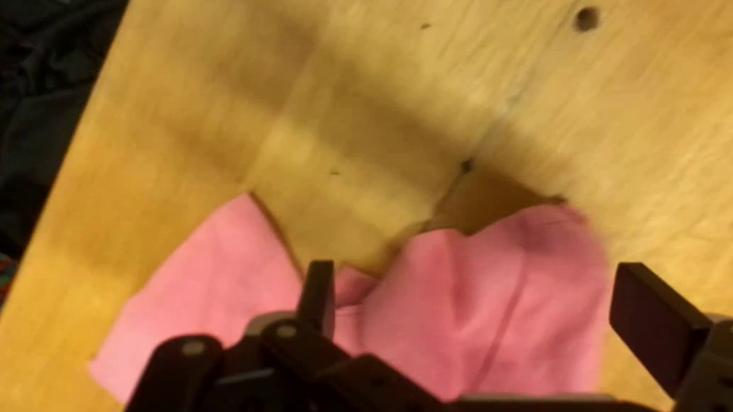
the point at (397, 374) / the pink cloth seen at (431, 317) distance: 12.1 centimetres
the pink cloth seen at (431, 317) distance from viewpoint: 21.2 centimetres
distant one of the point at (397, 374), the point at (193, 121): The point at (193, 121)
real distance the point at (360, 170) to the point at (252, 344): 11.4 centimetres
lens-to-point at (360, 170) distance: 21.8 centimetres
the point at (491, 28) camera depth: 19.9 centimetres
